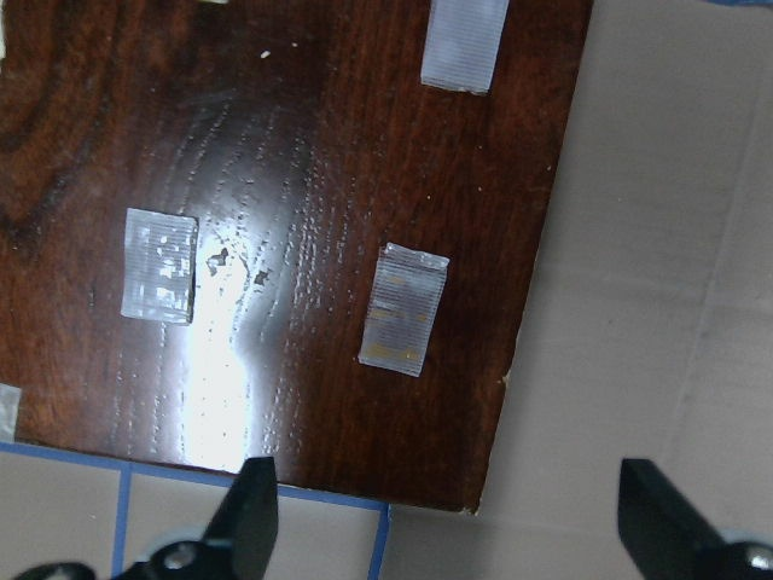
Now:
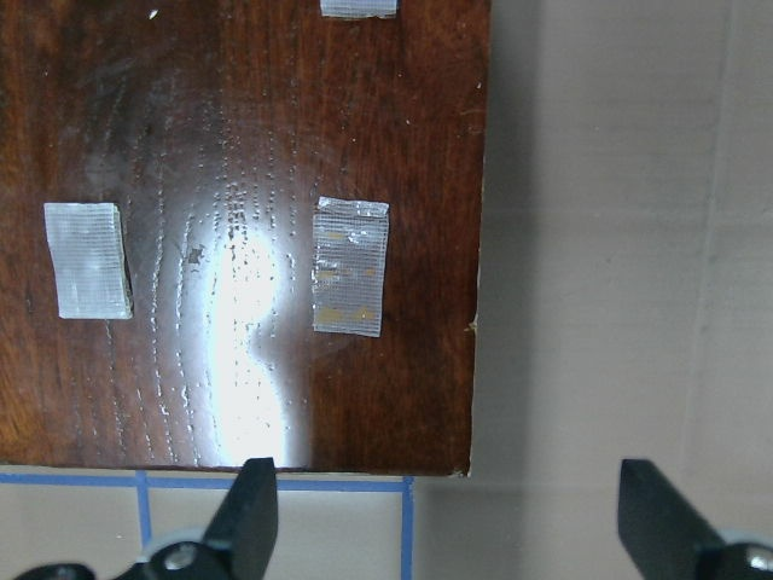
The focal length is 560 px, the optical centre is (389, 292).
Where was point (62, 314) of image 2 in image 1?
[123, 312]
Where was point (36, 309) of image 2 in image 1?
[98, 304]
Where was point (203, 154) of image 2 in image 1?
[287, 187]
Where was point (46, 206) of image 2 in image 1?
[129, 210]
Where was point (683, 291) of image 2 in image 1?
[672, 361]
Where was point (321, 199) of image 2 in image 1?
[389, 246]
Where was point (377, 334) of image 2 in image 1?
[417, 374]
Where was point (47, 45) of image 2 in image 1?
[159, 64]
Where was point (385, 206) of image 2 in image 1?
[446, 260]
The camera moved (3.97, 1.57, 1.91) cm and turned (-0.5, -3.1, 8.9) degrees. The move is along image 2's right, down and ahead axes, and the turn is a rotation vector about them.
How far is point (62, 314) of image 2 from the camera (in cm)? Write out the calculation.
In image 1: (123, 312)
Lens distortion: small
Without the rotation = (123, 312) rotated by (0.5, 3.1, -8.9) degrees = (165, 344)
Disparity in x = 165 - 62 = 103 px
Pixels from centre = 165 - 389 = -224 px
Depth = (focal length * move right - pixels from centre * move ahead) / disparity = (560 * 3.97 - (-224) * 1.91) / 103 = (2223.2 - (-427.84)) / 103 = 2651.04 / 103 = 25.7 cm
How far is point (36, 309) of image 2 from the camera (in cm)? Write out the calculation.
In image 1: (98, 304)
Lens distortion: small
Without the rotation = (98, 304) rotated by (0.5, 3.1, -8.9) degrees = (140, 340)
Disparity in x = 140 - 36 = 104 px
Pixels from centre = 140 - 389 = -249 px
Depth = (focal length * move right - pixels from centre * move ahead) / disparity = (560 * 3.97 - (-249) * 1.91) / 104 = (2223.2 - (-475.59)) / 104 = 2698.79 / 104 = 25.9 cm
